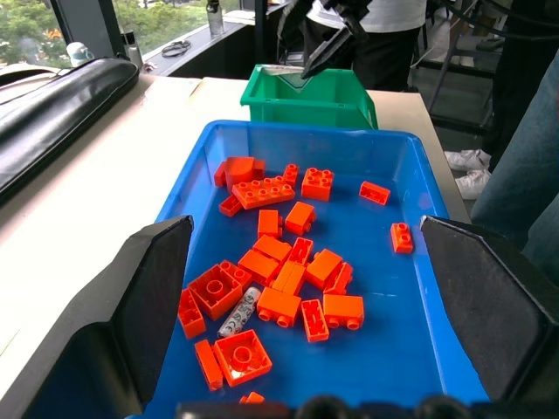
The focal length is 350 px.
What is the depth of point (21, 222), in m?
0.326
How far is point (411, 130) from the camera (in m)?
0.470
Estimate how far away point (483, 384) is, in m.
0.071
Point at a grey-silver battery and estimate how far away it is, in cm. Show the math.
Pixel: (236, 322)
Endpoints: (225, 336), (258, 289)
Span in pixels = sqrt((258 - 225)**2 + (336 - 289)**2) = 57 px
Real span ~ 4.1 cm
Distance = focal length * real span / span in pixels = 350 * 4.1 / 57 = 25.2 cm
